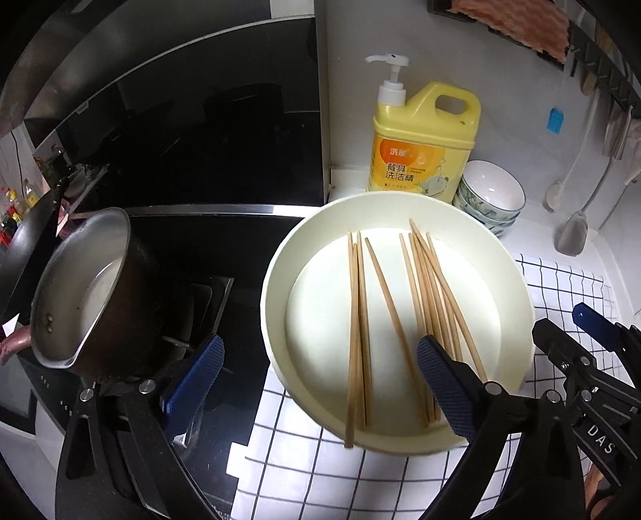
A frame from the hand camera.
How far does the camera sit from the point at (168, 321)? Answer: About 23.1 centimeters.
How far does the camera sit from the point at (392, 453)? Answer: About 13.3 centimeters.
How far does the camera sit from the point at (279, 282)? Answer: About 24.8 centimeters.
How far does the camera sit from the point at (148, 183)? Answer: About 37.1 centimeters.
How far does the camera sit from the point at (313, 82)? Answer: About 22.3 centimeters.
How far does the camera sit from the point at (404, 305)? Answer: About 26.7 centimeters.
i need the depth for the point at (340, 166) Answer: About 40.6 centimeters.
